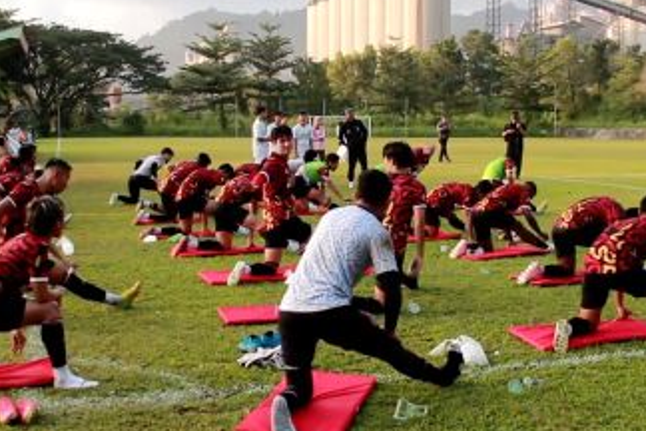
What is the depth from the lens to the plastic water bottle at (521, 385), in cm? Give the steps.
Opposite edges: (507, 388), (541, 383)
Real size across the view ≈ 23.0 cm
Size in pixels = √((541 - 507)² + (388 - 383)²) = 34 px
Focal length ≈ 860 px
Depth = focal length · real size / size in pixels = 860 · 23.0 / 34 = 581.8 cm
